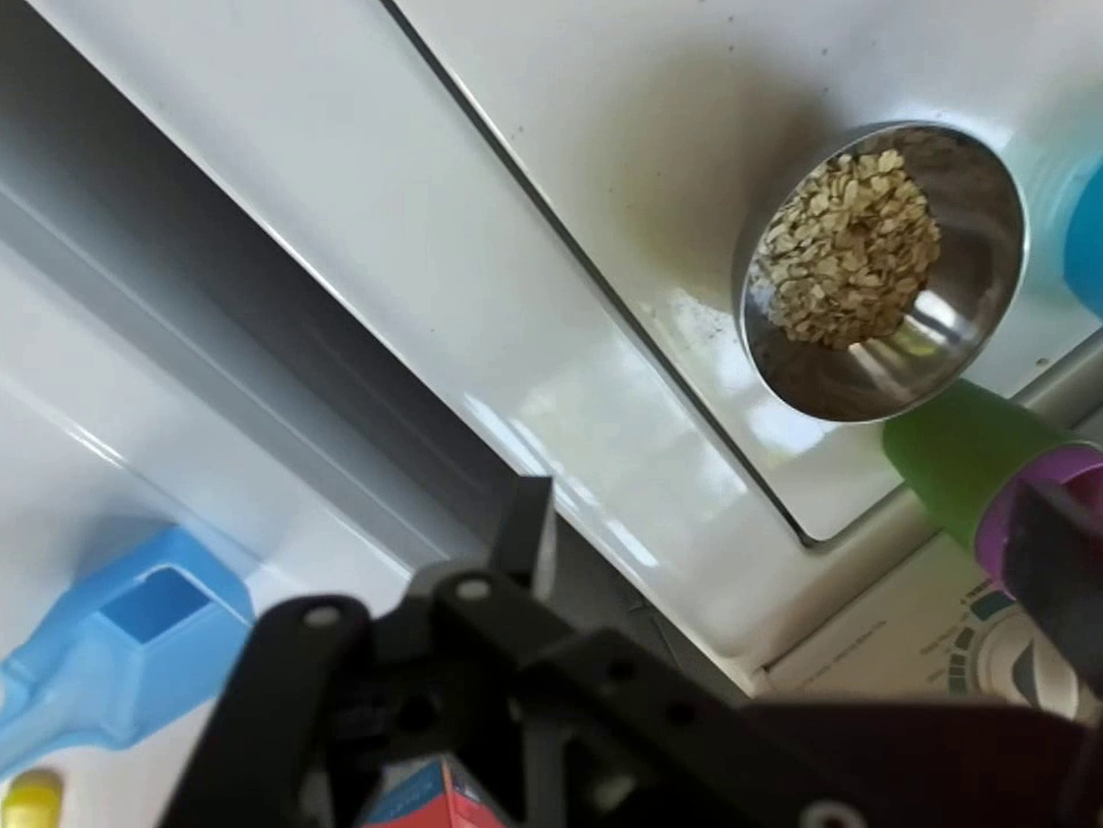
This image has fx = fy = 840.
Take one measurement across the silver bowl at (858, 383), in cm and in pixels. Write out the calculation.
Physical size ~ 11.8 cm
Edge pixels: (752, 360), (1013, 178)
Apparent size = sqrt((1013 - 752)**2 + (360 - 178)**2) = 318 px
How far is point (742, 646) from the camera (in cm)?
47.8
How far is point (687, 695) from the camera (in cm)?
8.8
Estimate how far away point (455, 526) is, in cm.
42.2
